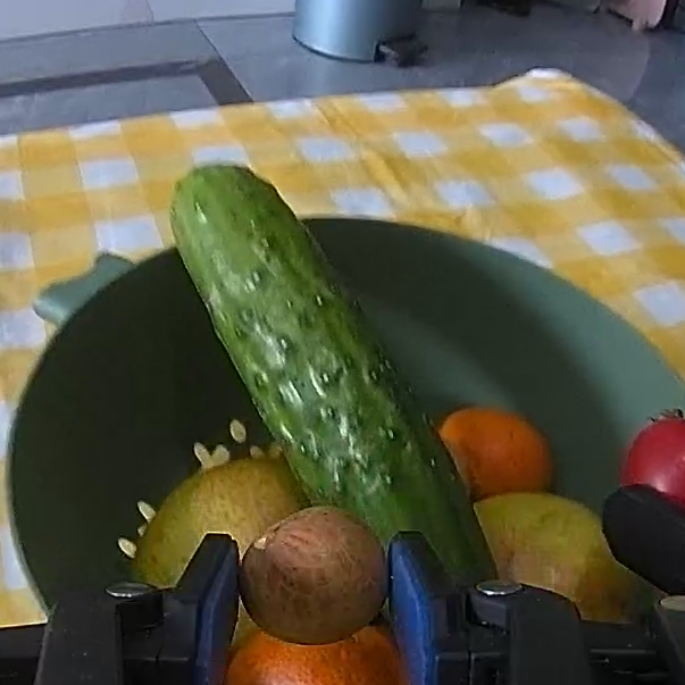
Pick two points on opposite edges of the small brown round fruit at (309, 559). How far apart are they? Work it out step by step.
True size ≈ 2.4 cm
Opposite edges: (298, 513), (331, 643)
Size in the image = √((331 − 298)² + (643 − 513)²) = 134 px
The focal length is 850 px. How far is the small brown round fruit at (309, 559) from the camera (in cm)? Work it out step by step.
Distance from the camera = focal length × true size ÷ size in the image = 850 × 2.4 ÷ 134 = 15.2 cm
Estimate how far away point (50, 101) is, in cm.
131.5
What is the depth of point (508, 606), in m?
0.103
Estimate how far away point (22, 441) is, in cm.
20.3
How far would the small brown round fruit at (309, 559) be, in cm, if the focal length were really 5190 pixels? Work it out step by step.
Distance from the camera = focal length × true size ÷ size in the image = 5190 × 2.4 ÷ 134 = 93.0 cm
